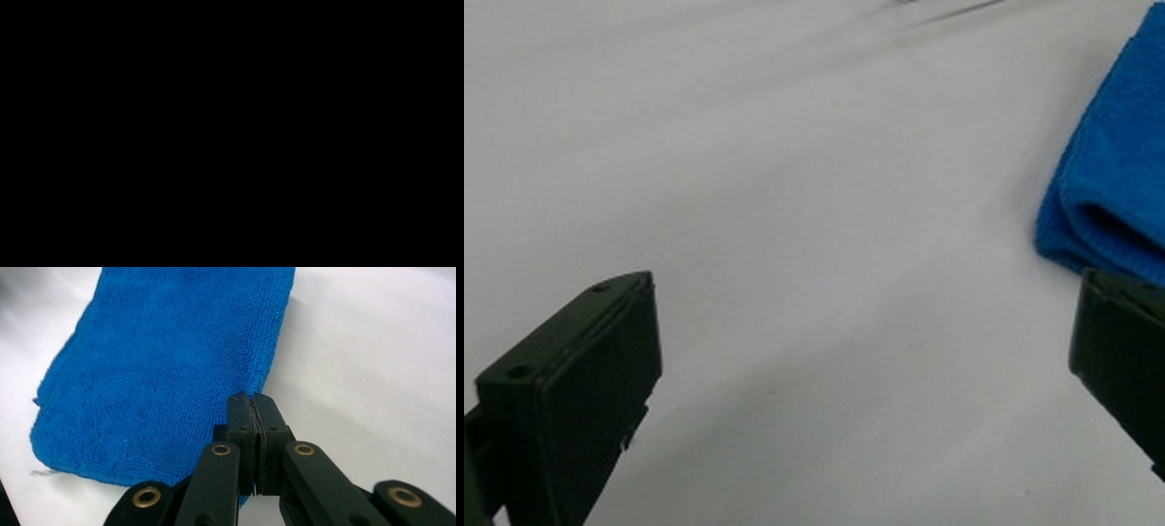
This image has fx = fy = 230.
Q: The spot at pixel (x=215, y=400) or the spot at pixel (x=207, y=322): which one is farther away from the camera?
A: the spot at pixel (x=207, y=322)
Q: The folded blue cloth at (x=167, y=369) or the spot at pixel (x=129, y=434): which one is farther away from the camera?
A: the folded blue cloth at (x=167, y=369)
Q: Camera-to-spot at pixel (x=335, y=320) range in centimeters?
A: 14.7 cm
Q: In this picture, how far from the camera is the spot at pixel (x=446, y=337) in centimeters?
A: 12.9 cm
Q: Using depth, how far is the folded blue cloth at (x=167, y=369) from the spot at pixel (x=64, y=477) in centimeters?
A: 9.1 cm
Q: Please give distance of the spot at pixel (x=207, y=322) from the spot at pixel (x=129, y=434). Report lengths in centimeters.
A: 9.0 cm
Q: Along the viewing direction, how far away is the spot at pixel (x=64, y=477) in centimeters?
A: 14.1 cm
